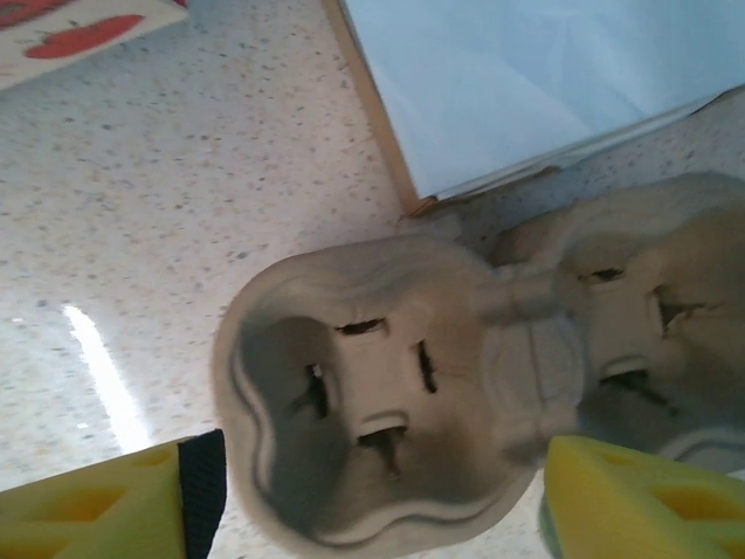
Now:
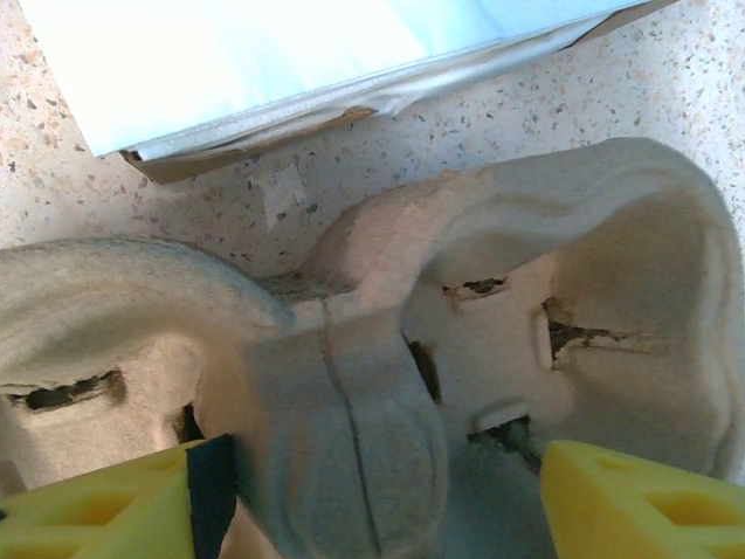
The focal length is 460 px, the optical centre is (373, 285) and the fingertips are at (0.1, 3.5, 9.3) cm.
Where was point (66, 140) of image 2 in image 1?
[361, 195]
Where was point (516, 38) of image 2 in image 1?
[652, 115]
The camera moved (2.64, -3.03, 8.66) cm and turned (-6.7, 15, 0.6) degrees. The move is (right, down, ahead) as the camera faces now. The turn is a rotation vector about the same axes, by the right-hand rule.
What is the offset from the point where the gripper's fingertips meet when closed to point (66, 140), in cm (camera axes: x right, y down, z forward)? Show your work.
Match in image 1: (361, 195)
Lens distortion: small
Without the rotation = (361, 195) rotated by (6.7, -15, -0.6) degrees = (233, 133)
Shift in x = 233 - 66 = 167 px
Pixels from centre = 233 - 373 = -140 px
Depth = (focal length * move right - pixels from centre * move ahead) / shift = (460 * 2.64 - (-140) * 8.66) / 167 = (1214.4 - (-1212.4)) / 167 = 2426.8 / 167 = 14.5 cm
Right of the camera = (x - centre x) * depth / focal length = (66 - 373) * 14.5 / 460 = -9.7 cm
Down from the camera = (y - centre y) * depth / focal length = (140 - 285) * 14.5 / 460 = -4.6 cm
Offset = (right, down, depth) - fingertips = (-9.7, -4.6, 14.5) - (0.1, 3.5, 9.3) = (-9.8, -8.1, 5.2) cm
Is that point where the fingertips would close? no
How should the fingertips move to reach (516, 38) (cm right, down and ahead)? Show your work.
Match in image 1: (652, 115)
Lens distortion: small
Without the rotation = (652, 115) rotated by (6.7, -15, -0.6) degrees = (514, 72)
Shift in y = 72 - 38 = 34 px
Pixels from centre = 72 - 285 = -213 px
Depth = (focal length * move down - pixels from centre * move ahead) / shift = (460 * (-3.03) - (-213) * 8.66) / 34 = (-1393.8 - (-1844.58)) / 34 = 450.78 / 34 = 13.3 cm
Right of the camera = (x - centre x) * depth / focal length = (516 - 373) * 13.3 / 460 = 4.1 cm
Down from the camera = (y - centre y) * depth / focal length = (38 - 285) * 13.3 / 460 = -7.1 cm
Offset = (right, down, depth) - fingertips = (4.1, -7.1, 13.3) - (0.1, 3.5, 9.3) = (4.0, -10.6, 4.0) cm
Is that point where the fingertips would close? no
